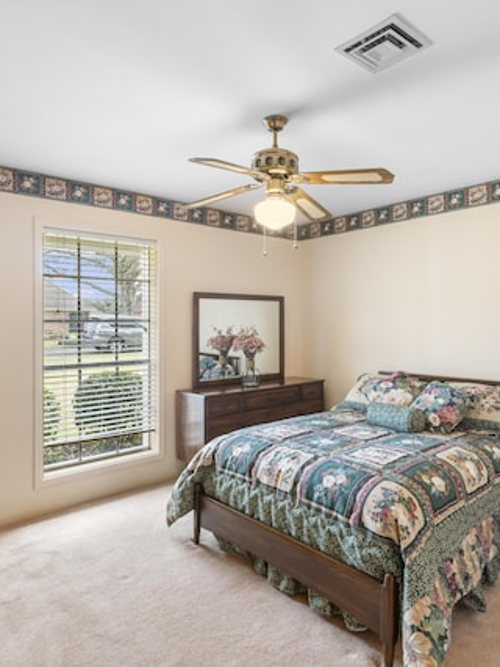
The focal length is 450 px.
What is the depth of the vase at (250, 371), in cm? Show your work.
Endpoints: (247, 355), (251, 387)
True size: about 32.3 cm
Size in the image = sqrt((251 - 247)^2 + (387 - 355)^2) = 32 px
Depth = focal length * true size / size in the image = 450 * 32.3 / 32 = 454.2 cm
